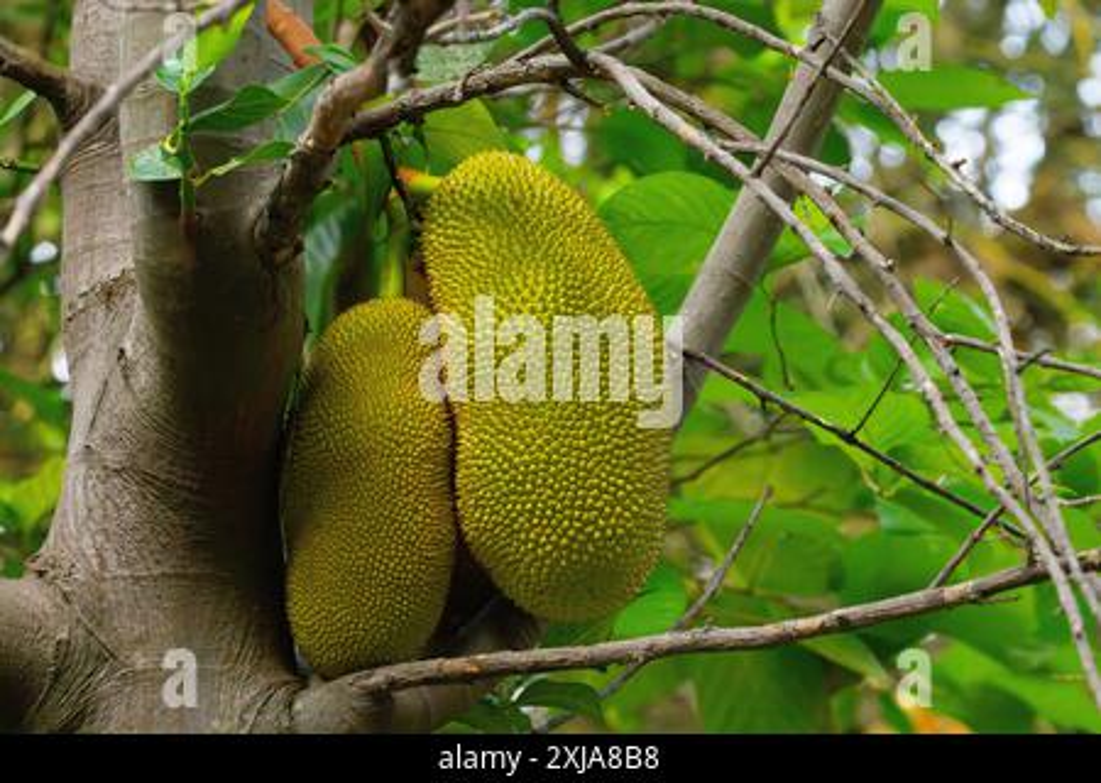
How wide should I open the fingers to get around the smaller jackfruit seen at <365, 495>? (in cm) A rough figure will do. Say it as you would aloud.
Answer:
Fourteen centimetres
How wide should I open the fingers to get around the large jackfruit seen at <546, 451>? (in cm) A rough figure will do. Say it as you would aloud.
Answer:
Seventeen centimetres
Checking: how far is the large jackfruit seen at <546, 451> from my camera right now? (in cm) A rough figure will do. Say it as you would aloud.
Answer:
One hundred eighty-eight centimetres
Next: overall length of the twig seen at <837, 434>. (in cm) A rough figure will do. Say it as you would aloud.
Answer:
Thirty-two centimetres
